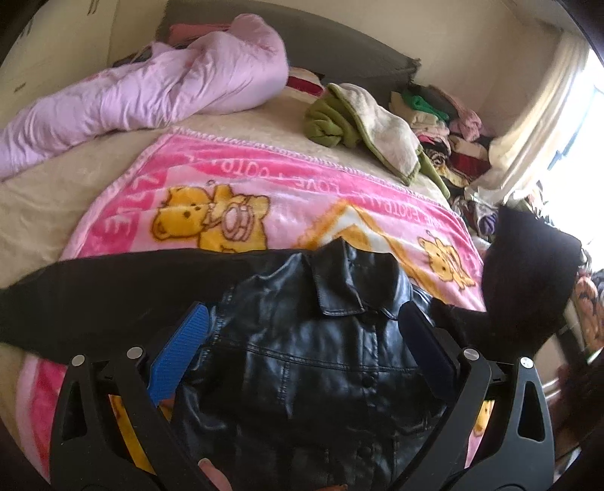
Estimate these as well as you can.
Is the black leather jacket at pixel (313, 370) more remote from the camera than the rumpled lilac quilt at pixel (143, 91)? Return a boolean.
false
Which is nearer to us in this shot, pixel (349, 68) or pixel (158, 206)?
pixel (158, 206)
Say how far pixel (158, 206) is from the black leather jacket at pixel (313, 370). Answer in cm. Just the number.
35.2
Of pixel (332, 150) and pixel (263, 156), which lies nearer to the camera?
pixel (263, 156)
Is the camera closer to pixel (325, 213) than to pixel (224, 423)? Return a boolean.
false
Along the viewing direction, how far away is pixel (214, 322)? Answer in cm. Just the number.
24.6
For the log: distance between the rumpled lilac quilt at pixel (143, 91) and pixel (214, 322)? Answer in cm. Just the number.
63.7
